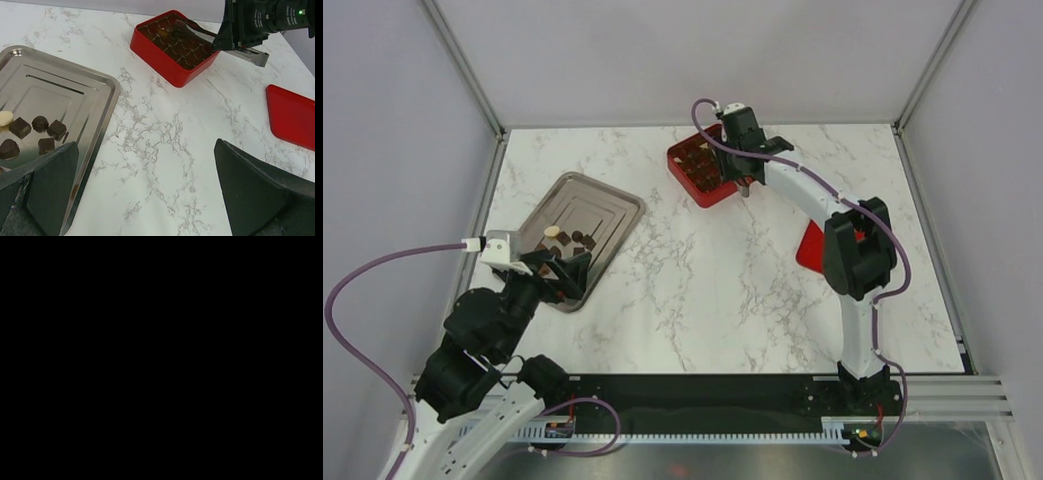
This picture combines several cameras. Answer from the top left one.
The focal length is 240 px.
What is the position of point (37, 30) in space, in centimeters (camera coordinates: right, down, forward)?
(-28.8, -21.1, 56.4)

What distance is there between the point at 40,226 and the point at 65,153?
0.038 m

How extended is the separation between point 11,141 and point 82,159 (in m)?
0.120

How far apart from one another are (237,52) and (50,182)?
46.5 centimetres

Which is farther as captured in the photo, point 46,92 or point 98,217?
point 46,92

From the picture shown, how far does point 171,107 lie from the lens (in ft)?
1.840

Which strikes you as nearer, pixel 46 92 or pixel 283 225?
pixel 283 225

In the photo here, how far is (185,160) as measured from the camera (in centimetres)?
49.3

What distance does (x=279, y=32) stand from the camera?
94.4 centimetres

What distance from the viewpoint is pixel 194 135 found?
53.7 cm

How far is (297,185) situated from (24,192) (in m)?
0.095

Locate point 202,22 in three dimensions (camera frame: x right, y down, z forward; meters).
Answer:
(0.148, -0.319, 0.813)

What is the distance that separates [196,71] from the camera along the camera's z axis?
60.1 centimetres

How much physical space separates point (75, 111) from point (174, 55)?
0.911 ft

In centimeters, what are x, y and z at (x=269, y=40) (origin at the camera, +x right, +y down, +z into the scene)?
(40.6, -28.0, 88.5)

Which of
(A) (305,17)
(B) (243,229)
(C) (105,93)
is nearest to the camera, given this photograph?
(B) (243,229)

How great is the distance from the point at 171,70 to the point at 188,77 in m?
0.045

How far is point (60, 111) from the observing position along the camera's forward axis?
0.464 m

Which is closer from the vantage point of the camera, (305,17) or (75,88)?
(305,17)

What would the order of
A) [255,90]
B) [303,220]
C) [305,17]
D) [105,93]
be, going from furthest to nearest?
[255,90] > [105,93] > [305,17] > [303,220]

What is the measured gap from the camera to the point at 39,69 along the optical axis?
1.645 feet

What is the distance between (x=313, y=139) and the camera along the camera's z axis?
650 millimetres

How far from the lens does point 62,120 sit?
45.6 centimetres
